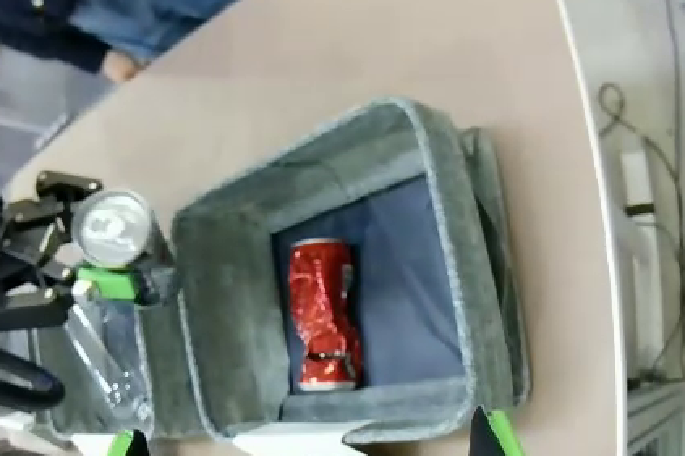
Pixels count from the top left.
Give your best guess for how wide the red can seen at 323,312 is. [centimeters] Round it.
5 cm.
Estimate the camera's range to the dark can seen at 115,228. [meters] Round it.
0.37 m.
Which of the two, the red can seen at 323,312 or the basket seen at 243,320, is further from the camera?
The basket.
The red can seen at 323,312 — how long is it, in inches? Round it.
5 in.
